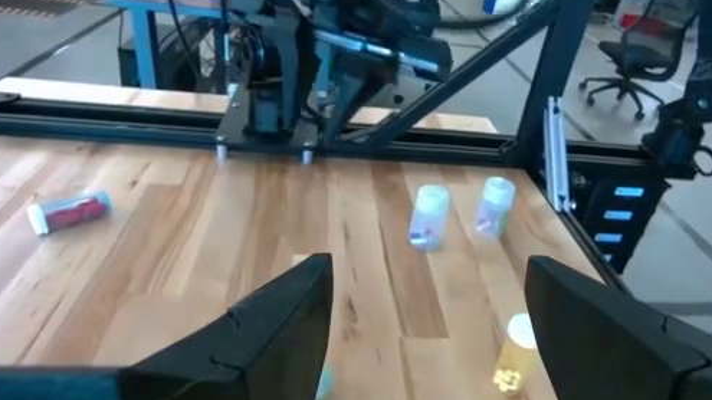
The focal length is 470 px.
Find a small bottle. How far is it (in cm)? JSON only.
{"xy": [432, 202], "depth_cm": 46.0}
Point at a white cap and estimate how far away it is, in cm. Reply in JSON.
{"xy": [499, 187], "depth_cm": 49.5}
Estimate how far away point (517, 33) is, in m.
0.56
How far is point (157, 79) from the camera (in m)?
1.55
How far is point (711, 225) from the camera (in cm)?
228.5
